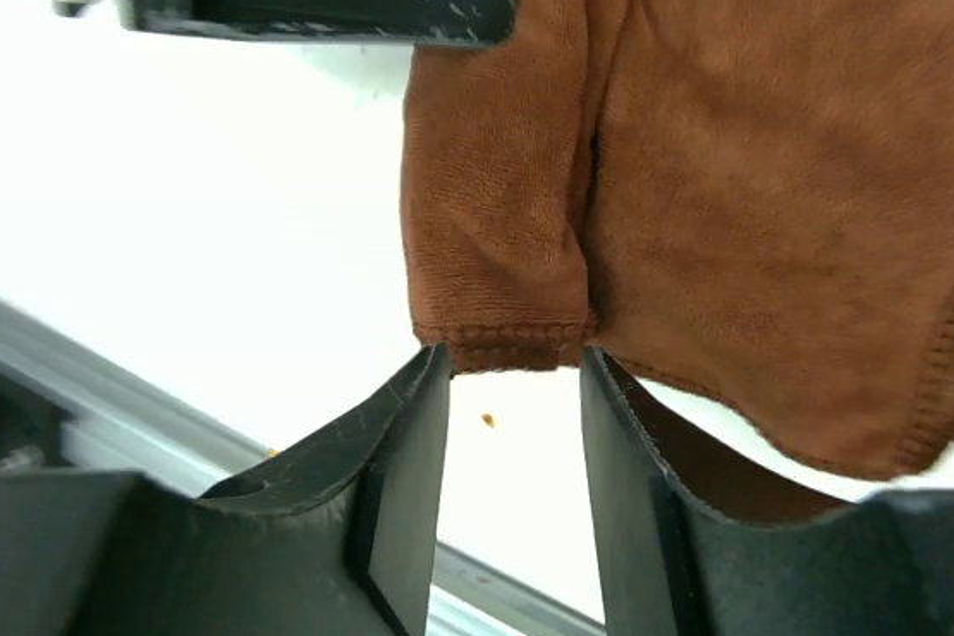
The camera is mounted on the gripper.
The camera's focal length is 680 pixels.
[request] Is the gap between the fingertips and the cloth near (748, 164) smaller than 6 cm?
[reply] No.
